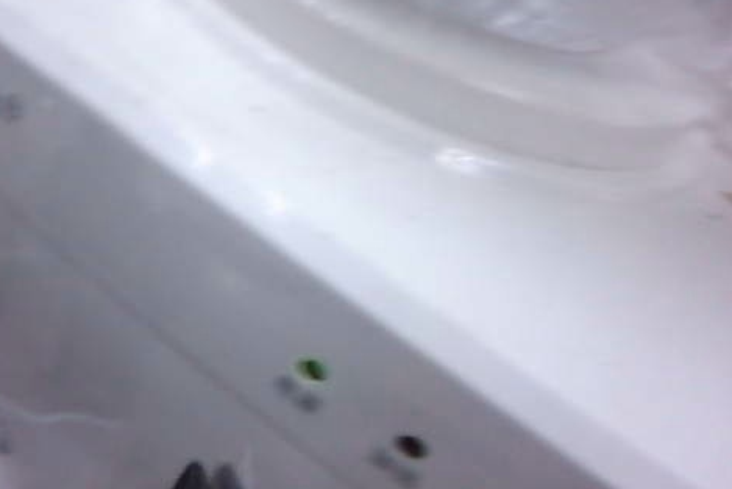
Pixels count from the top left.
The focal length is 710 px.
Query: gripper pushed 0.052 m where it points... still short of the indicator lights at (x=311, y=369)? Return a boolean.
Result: False
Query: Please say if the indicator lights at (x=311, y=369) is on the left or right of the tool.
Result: Right.
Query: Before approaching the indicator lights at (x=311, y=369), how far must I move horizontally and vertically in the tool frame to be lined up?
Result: 0.016 m right, 0.025 m down.
